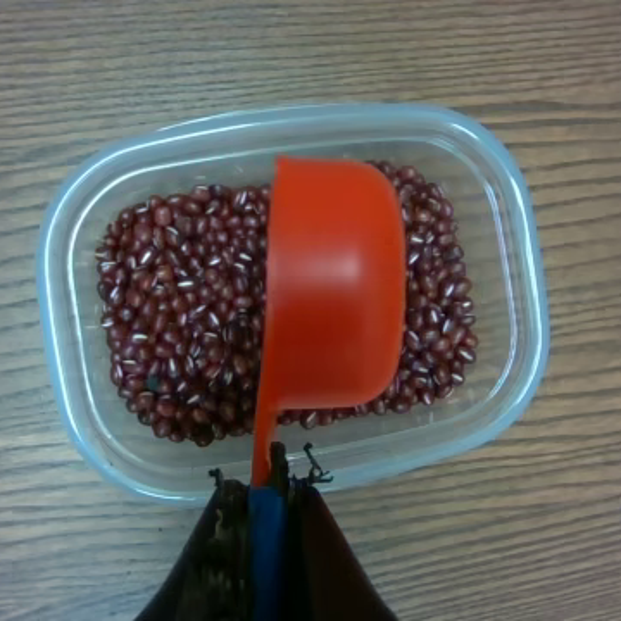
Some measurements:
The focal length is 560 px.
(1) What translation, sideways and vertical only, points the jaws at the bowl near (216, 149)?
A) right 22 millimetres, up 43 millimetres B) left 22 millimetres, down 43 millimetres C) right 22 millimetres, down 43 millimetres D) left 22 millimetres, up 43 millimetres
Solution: D)
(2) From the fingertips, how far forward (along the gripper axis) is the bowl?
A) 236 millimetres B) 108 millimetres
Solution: B)
